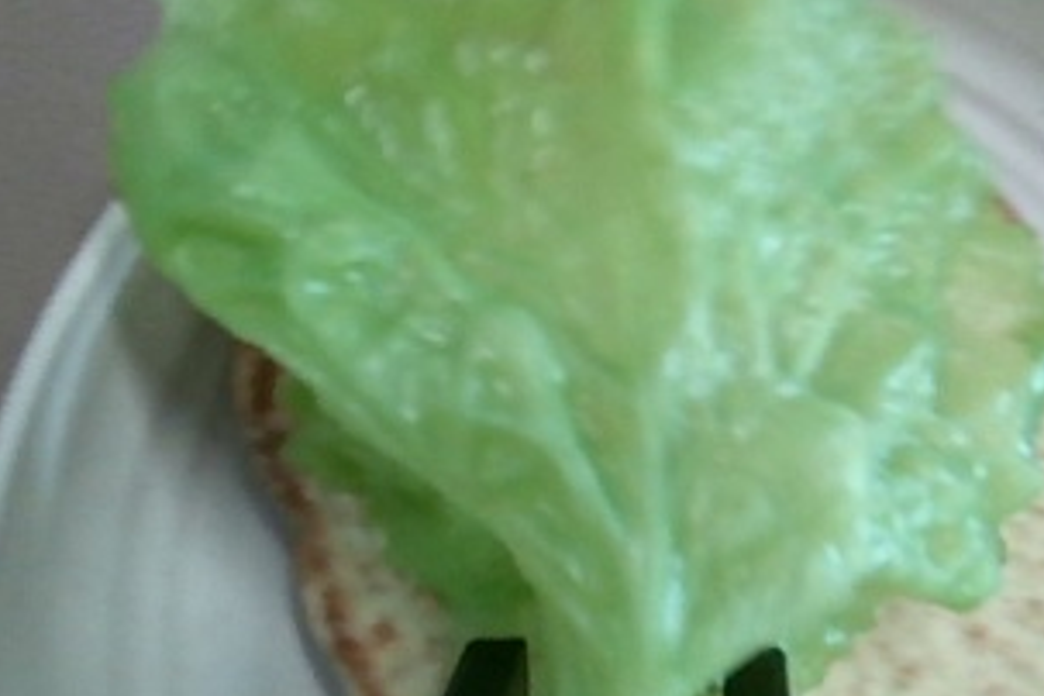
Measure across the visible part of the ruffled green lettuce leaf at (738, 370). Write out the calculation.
Actual span ~ 8.9 cm
Edge pixels: (369, 530), (1037, 242)
Apparent span = sqrt((1037 - 369)**2 + (530 - 242)**2) = 727 px
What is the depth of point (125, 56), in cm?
18.0
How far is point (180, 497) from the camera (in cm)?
16.5
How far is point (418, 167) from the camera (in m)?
0.138
